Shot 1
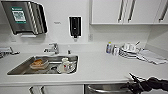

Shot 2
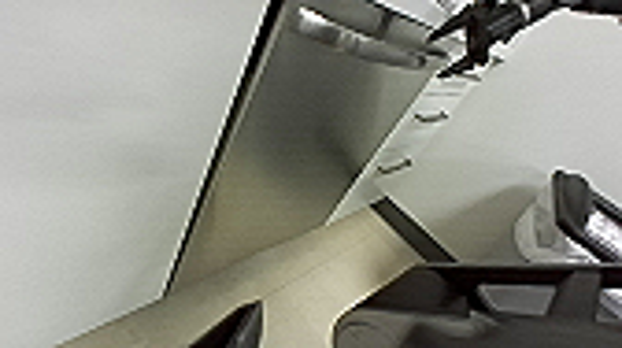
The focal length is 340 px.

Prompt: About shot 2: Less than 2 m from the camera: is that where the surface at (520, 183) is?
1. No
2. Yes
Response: 2

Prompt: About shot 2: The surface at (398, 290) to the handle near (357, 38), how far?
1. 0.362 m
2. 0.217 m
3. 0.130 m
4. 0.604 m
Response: 1

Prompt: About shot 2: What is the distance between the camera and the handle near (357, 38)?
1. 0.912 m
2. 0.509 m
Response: 2

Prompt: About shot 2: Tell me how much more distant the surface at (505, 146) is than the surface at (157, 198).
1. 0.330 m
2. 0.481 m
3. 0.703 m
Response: 3

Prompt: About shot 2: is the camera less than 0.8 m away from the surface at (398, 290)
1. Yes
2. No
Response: 1

